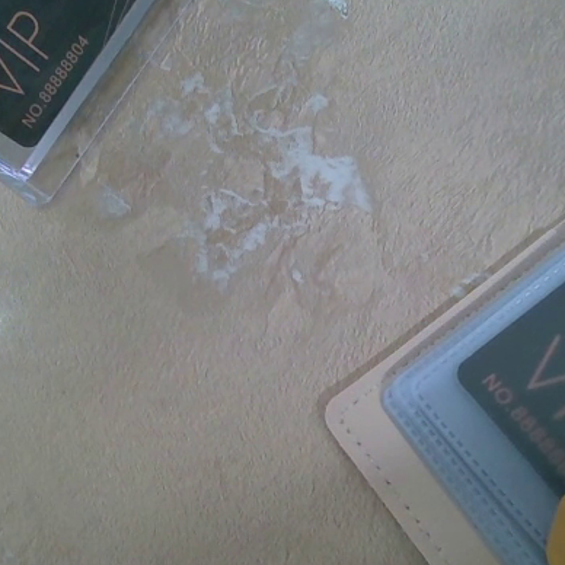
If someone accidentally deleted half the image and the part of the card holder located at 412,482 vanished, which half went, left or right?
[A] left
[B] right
B
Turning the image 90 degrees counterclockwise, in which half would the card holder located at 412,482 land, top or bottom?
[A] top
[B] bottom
A
